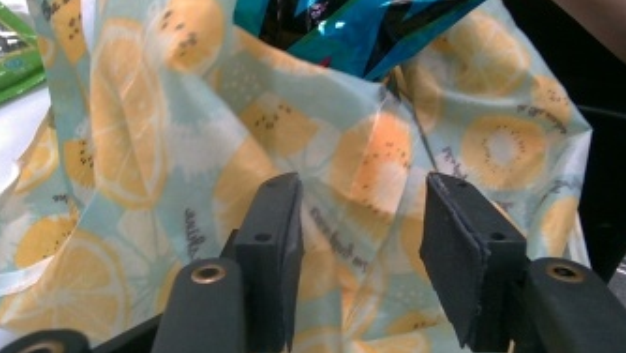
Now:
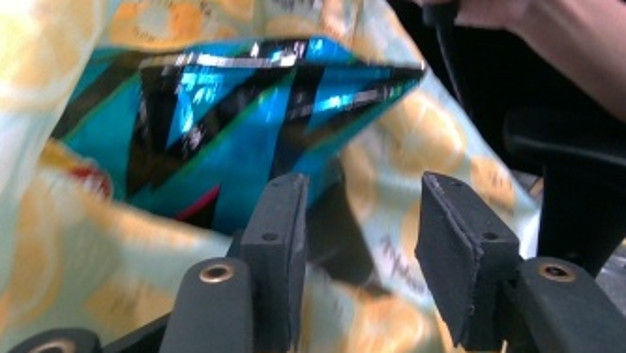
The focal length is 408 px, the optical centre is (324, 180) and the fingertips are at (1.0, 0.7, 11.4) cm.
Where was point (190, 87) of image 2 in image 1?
out of view
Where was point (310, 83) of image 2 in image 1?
out of view
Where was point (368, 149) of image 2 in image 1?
[435, 73]
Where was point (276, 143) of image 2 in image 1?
[379, 27]
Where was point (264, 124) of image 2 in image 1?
[374, 6]
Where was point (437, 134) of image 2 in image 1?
[504, 54]
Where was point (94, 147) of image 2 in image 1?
[235, 12]
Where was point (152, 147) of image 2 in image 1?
[283, 16]
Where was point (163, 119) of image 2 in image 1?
out of view
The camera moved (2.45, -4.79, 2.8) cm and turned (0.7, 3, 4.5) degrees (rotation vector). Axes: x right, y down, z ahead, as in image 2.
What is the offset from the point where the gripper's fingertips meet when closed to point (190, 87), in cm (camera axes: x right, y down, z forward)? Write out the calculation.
Match in image 1: out of view, so can't triangulate
Estimated depth ≈ 12.7 cm
Right of the camera = (x - centre x) × depth / focal length = (190 - 324) × 12.7 / 408 = -4.2 cm
Down from the camera = (y - centre y) × depth / focal length = (87 - 180) × 12.7 / 408 = -2.9 cm
Offset = (right, down, depth) - fingertips = (-4.2, -2.9, 12.7) - (1.0, 0.7, 11.4) = (-5.2, -3.6, 1.3) cm
Between the fingers? no
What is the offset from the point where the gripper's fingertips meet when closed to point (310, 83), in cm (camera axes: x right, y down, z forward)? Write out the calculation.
Match in image 1: out of view, so can't triangulate
Estimated depth ≈ 13.0 cm
Right of the camera = (x - centre x) × depth / focal length = (310 - 324) × 13.0 / 408 = -0.4 cm
Down from the camera = (y - centre y) × depth / focal length = (83 - 180) × 13.0 / 408 = -3.1 cm
Offset = (right, down, depth) - fingertips = (-0.4, -3.1, 13.0) - (1.0, 0.7, 11.4) = (-1.4, -3.8, 1.6) cm
Between the fingers? no
